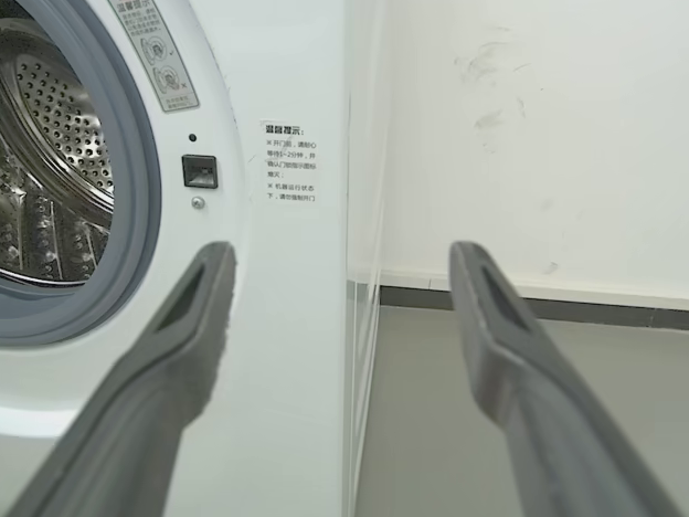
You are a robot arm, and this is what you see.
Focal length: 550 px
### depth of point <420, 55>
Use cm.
85.0 centimetres

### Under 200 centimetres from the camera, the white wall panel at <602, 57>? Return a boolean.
true

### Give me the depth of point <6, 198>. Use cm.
71.8 centimetres

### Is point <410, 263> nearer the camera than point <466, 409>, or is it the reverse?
point <466, 409>

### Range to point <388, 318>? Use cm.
104.1 centimetres

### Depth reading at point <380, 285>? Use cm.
104.8 centimetres

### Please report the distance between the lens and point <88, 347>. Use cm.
44.5 centimetres

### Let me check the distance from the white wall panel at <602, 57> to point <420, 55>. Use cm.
27.4 centimetres

